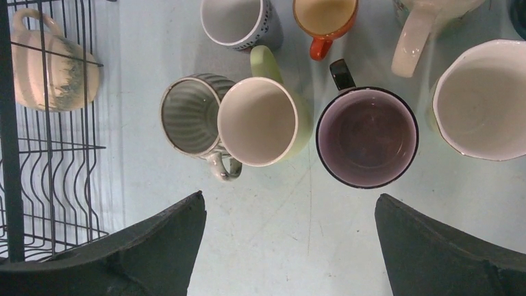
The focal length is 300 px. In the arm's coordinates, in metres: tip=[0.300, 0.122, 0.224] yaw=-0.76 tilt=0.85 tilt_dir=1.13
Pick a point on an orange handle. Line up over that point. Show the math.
Orange handle: at (321, 44)
Going straight down, the gripper lands at: (339, 168)
Offset right in the image ≈ -0.023 m
Offset up in the image ≈ 0.122 m
Image right, in the arm's axes = (cos(yaw), sin(yaw)) = (cos(-0.76), sin(-0.76)) = (0.725, -0.689)
Image up, in the arm's axes = (-sin(yaw), cos(yaw)) = (0.689, 0.725)
Move = offset right × image right + offset up × image up = -0.023 × (0.725, -0.689) + 0.122 × (0.689, 0.725) = (0.067, 0.104) m
Target = tip + move = (0.300, 0.122) + (0.067, 0.104) = (0.367, 0.226) m
Distance to move = √(0.067² + 0.104²) = 0.124 m
Already lined up (within 0.02 m)? 0.124 ≥ 0.02, so no
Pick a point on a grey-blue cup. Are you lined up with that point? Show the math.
Grey-blue cup: at (192, 97)
Going straight down, the gripper lands at: (339, 168)
Offset right in the image ≈ -0.186 m
Offset up in the image ≈ 0.077 m
Image right, in the arm's axes = (cos(yaw), sin(yaw)) = (cos(-0.76), sin(-0.76)) = (0.725, -0.689)
Image up, in the arm's axes = (-sin(yaw), cos(yaw)) = (0.689, 0.725)
Move = offset right × image right + offset up × image up = -0.186 × (0.725, -0.689) + 0.077 × (0.689, 0.725) = (-0.082, 0.184) m
Target = tip + move = (0.300, 0.122) + (-0.082, 0.184) = (0.218, 0.306) m
Distance to move = √((-0.082)² + 0.184²) = 0.201 m
Lined up (within 0.02 m)? 0.201 ≥ 0.02, so no
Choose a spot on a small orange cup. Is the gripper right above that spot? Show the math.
Small orange cup: at (323, 16)
Going straight down, the gripper lands at: (339, 168)
Offset right in the image ≈ -0.022 m
Offset up in the image ≈ 0.149 m
Image right, in the arm's axes = (cos(yaw), sin(yaw)) = (cos(-0.76), sin(-0.76)) = (0.725, -0.689)
Image up, in the arm's axes = (-sin(yaw), cos(yaw)) = (0.689, 0.725)
Move = offset right × image right + offset up × image up = -0.022 × (0.725, -0.689) + 0.149 × (0.689, 0.725) = (0.087, 0.123) m
Target = tip + move = (0.300, 0.122) + (0.087, 0.123) = (0.387, 0.245) m
Distance to move = √(0.087² + 0.123²) = 0.151 m
Lined up (within 0.02 m)? 0.151 ≥ 0.02, so no
